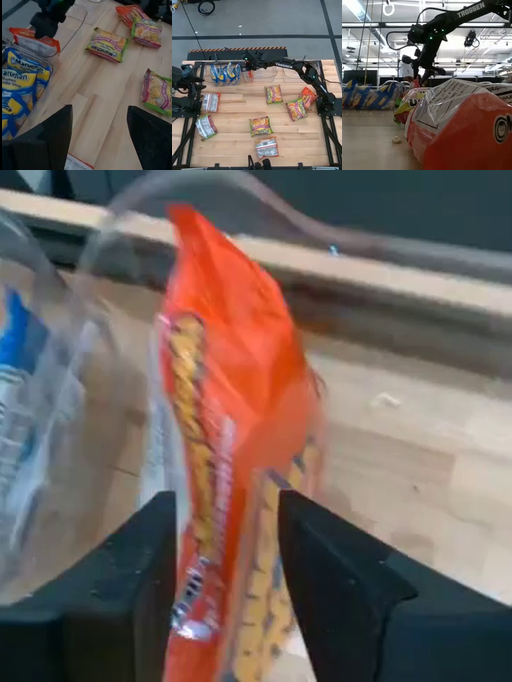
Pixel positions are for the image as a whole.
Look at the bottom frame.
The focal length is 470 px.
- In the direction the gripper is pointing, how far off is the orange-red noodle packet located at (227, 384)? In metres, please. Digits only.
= 0.01
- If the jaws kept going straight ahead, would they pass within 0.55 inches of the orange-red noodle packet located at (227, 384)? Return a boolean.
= false
